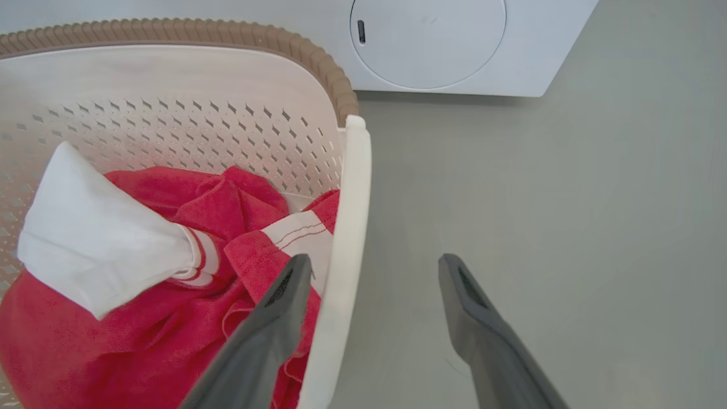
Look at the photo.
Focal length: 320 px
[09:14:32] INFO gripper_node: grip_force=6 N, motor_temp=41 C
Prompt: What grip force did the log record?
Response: 6 N

Prompt: Depth-wise, the round door @ (428, 30) or pixel (456, 134): which comes first?
Response: Going with the round door @ (428, 30).

Prompt: Give me the direct distance from pixel (517, 253) to the round door @ (428, 30).
Response: It's about 18.5 cm.

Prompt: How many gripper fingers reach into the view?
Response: Two

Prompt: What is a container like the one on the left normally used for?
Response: Carrying or storing laundry

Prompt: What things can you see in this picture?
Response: A plastic basket holding red and white fabric, two dark gripper fingers, a grey floor and part of a white appliance.

